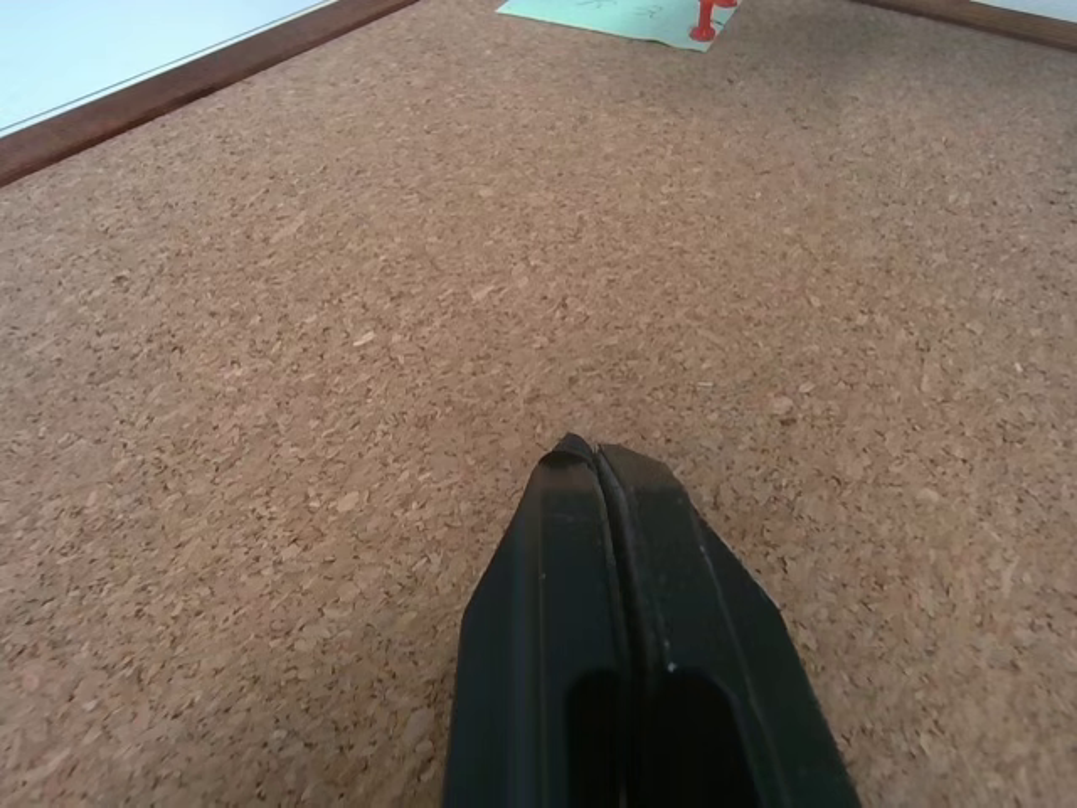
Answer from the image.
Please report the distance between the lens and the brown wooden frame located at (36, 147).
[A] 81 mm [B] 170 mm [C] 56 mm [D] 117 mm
B
